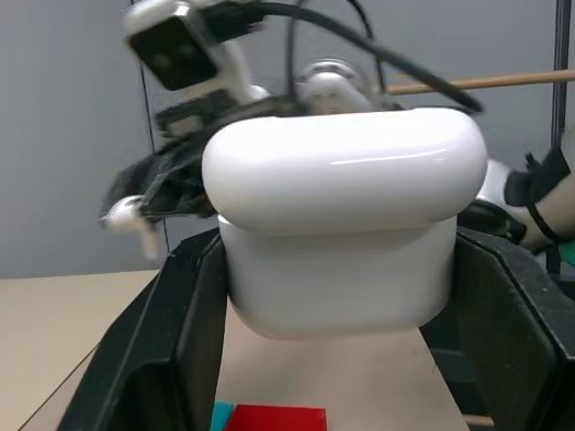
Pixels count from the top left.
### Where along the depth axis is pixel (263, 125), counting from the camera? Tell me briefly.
Estimated at 3.1 inches.

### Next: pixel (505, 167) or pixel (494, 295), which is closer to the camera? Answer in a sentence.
The closer one is pixel (494, 295).

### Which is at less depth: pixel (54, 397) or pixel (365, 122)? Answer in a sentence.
Pretty sure it's pixel (365, 122).

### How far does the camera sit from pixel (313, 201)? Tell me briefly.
Close to 2.9 inches.

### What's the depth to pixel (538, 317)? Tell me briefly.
Around 2.5 inches.

